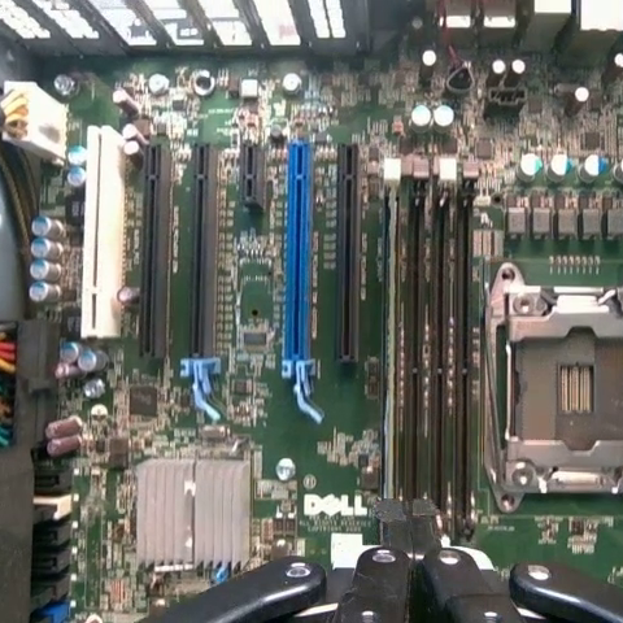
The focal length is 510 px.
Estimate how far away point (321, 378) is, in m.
0.217
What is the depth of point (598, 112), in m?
0.219
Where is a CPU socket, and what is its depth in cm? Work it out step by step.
Location: (578, 399)
Edges: (578, 491), (580, 286)
Size in pixels = sqrt((580 - 578)^2 + (491 - 286)^2) = 205 px
Actual size ≈ 8.4 cm
Distance from the camera = focal length * actual size / size in pixels = 510 * 8.4 / 205 = 20.9 cm
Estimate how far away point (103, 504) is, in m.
0.216
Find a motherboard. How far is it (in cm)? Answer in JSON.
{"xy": [410, 271], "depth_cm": 21.6}
